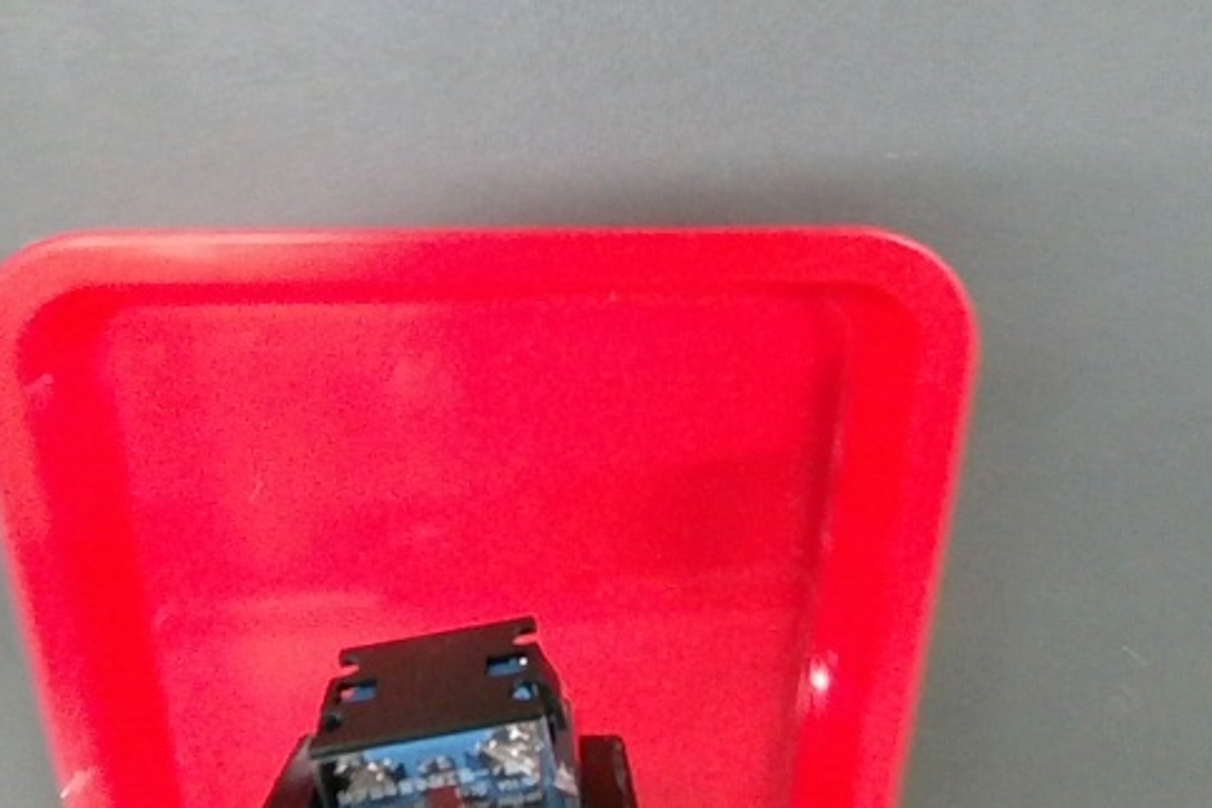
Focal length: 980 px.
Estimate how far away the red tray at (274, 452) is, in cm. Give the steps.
Physical size ~ 26.3 cm
Edge pixels: (11, 570), (939, 545)
Size in the image = sqrt((939 - 11)**2 + (570 - 545)**2) = 928 px
Depth = focal length * physical size / size in the image = 980 * 26.3 / 928 = 27.8 cm
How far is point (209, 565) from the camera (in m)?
0.30
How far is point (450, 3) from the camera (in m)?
0.24
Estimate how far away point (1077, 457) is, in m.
0.30
